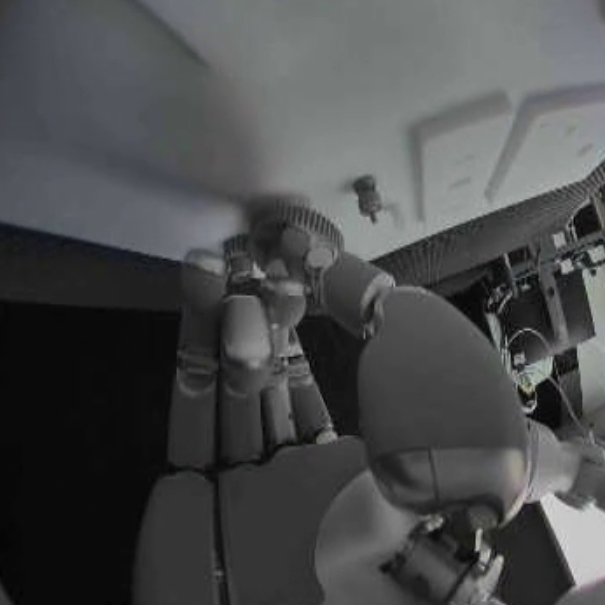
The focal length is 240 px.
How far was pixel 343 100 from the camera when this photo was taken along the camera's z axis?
7.5 centimetres

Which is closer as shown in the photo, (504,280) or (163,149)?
(163,149)

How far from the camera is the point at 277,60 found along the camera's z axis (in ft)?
0.191

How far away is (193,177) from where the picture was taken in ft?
0.313

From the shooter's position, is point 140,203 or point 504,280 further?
point 504,280

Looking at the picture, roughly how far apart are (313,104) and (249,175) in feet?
0.139

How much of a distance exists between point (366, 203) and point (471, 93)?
0.070 m

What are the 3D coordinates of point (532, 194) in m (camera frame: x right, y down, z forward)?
(0.240, -0.095, 0.162)

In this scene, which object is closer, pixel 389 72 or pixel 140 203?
pixel 389 72

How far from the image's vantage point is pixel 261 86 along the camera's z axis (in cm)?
6.5

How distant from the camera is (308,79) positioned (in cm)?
6.6

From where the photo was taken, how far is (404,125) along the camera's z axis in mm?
88

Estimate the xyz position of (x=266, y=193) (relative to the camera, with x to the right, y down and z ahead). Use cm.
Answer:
(-2.0, -4.6, 12.0)

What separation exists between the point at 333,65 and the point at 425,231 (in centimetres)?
20.0

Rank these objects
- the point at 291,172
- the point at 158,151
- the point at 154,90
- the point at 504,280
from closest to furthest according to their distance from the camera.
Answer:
the point at 154,90, the point at 158,151, the point at 291,172, the point at 504,280

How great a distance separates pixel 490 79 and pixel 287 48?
8.4 centimetres

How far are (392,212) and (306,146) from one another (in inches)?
3.83

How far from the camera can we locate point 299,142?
0.302 feet

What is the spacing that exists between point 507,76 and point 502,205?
0.176 m

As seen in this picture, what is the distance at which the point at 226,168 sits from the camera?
9.6 cm

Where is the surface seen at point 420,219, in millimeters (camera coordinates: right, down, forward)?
(104, -60, 187)

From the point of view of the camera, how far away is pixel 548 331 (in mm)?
727

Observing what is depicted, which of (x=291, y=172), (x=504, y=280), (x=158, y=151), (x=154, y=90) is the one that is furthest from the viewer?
(x=504, y=280)
